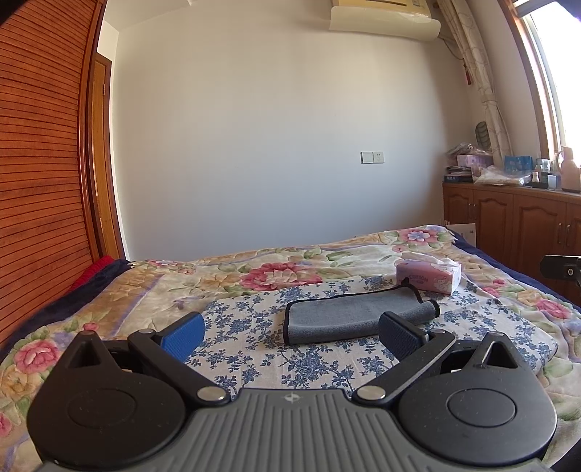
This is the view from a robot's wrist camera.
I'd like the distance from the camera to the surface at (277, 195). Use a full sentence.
The distance from the camera to the surface at (277, 195) is 1.83 meters.
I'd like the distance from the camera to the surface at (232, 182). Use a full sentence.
The distance from the camera to the surface at (232, 182) is 1.79 meters.
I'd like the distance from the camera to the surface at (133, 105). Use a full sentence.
The distance from the camera to the surface at (133, 105) is 1.58 meters.
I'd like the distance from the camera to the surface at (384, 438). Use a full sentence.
The distance from the camera to the surface at (384, 438) is 0.04 meters.
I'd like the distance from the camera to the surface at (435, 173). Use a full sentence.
The distance from the camera to the surface at (435, 173) is 1.82 meters.
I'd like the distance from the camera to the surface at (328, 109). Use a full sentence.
The distance from the camera to the surface at (328, 109) is 1.69 meters.
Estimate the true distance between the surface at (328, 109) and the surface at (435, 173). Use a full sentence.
The distance separating the surface at (328, 109) and the surface at (435, 173) is roughly 0.95 meters.
